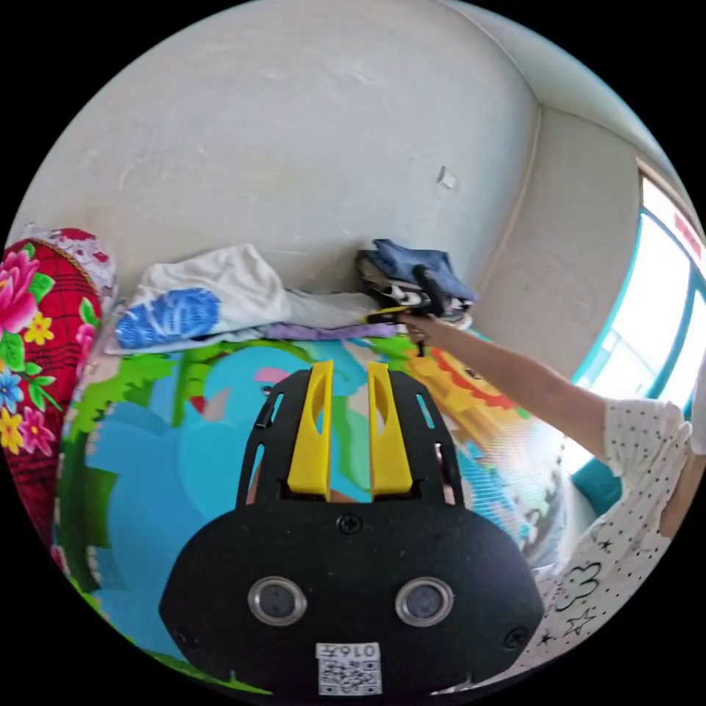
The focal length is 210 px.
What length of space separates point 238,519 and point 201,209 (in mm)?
983

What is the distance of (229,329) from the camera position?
50.2 centimetres

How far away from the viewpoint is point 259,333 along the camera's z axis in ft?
1.939

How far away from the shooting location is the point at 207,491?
0.236 m

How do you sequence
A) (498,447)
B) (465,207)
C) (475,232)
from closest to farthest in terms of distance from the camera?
(498,447)
(465,207)
(475,232)

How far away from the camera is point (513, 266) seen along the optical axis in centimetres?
173.2

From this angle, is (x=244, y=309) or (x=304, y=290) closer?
(x=244, y=309)

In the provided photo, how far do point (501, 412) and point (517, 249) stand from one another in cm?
213.5

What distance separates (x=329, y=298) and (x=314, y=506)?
3.150ft

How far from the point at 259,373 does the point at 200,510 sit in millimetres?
340

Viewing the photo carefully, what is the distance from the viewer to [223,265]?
588 mm

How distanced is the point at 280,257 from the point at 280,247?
46 mm

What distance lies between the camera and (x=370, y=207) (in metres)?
0.911

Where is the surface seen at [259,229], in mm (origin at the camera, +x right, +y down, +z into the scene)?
(-416, -561, 732)

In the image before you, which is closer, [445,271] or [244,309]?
[244,309]

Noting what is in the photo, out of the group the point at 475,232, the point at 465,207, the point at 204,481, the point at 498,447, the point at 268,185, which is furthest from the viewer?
the point at 475,232

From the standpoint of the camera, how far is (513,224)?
1.586m

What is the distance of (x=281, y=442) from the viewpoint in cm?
7.3

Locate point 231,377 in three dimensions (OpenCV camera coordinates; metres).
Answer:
(-0.301, 0.043, 0.447)

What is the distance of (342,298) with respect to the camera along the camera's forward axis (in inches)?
38.87

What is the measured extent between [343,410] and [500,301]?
7.578ft

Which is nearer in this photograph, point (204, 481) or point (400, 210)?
point (204, 481)

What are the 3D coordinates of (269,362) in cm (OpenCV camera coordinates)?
(-23.4, 0.6, 53.2)
